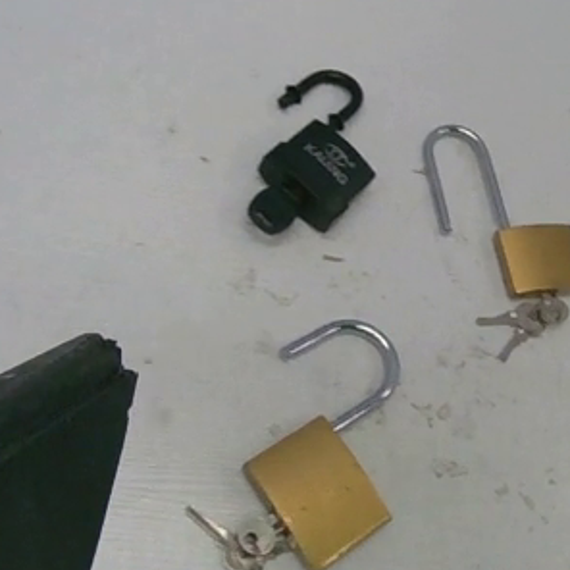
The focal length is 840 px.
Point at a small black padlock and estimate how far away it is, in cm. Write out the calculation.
Location: (314, 170)
Endpoints: (277, 144), (372, 171)
Size in the image = √((372 − 277)² + (171 − 144)²) = 99 px
Actual size ≈ 5.9 cm
Distance = focal length × actual size ÷ size in the image = 840 × 5.9 ÷ 99 = 50.1 cm
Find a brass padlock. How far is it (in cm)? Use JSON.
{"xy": [314, 488], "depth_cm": 42.7}
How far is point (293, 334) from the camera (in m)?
0.474
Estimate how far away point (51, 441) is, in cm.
11.7
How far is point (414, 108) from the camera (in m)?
0.566
